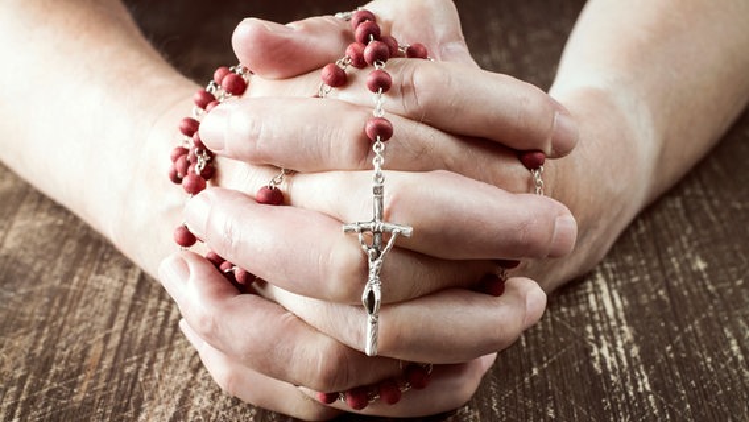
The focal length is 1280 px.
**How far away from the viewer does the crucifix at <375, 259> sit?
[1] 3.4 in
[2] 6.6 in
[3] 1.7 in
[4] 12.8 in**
4

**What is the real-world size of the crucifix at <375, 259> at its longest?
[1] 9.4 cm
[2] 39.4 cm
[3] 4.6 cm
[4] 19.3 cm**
3

